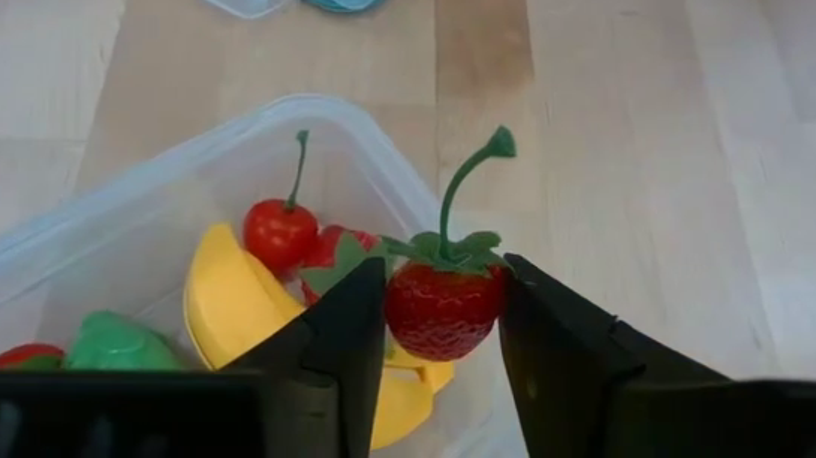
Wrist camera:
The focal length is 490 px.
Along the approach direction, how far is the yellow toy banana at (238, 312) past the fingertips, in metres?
~0.026 m
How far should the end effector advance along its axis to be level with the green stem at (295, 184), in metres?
~0.064 m
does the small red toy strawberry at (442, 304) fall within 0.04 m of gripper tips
yes
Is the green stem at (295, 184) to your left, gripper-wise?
yes
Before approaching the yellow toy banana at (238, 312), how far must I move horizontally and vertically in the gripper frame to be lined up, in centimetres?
left: 5.8 cm, down: 2.7 cm
